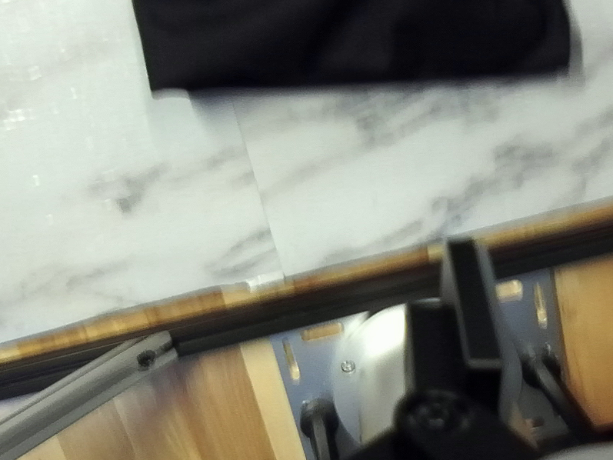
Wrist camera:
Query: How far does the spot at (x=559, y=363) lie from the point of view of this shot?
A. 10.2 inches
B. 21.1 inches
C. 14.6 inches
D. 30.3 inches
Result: B.
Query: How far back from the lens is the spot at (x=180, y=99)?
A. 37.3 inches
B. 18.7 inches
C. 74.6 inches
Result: B.
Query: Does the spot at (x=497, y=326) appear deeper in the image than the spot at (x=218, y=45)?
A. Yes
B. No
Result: B.
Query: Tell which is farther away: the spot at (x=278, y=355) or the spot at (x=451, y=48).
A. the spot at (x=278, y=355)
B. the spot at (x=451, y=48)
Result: A.
